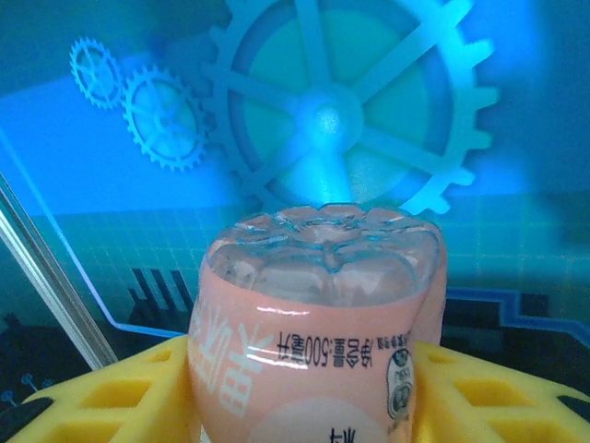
Of the spot at pixel (418, 128) and the spot at pixel (77, 251), the lower depth value goes to the spot at pixel (418, 128).
How much farther the spot at pixel (79, 268) is than the spot at pixel (83, 151) from the camera: 0.160 m.
Looking through the camera, the spot at pixel (91, 26) is about 0.404 m away.
When the spot at pixel (1, 354) and the spot at pixel (64, 333) are compared by distance to the camera, the closer is the spot at pixel (1, 354).
The segment joining the spot at pixel (79, 268) and the spot at pixel (418, 128) has a length of 0.642 m.
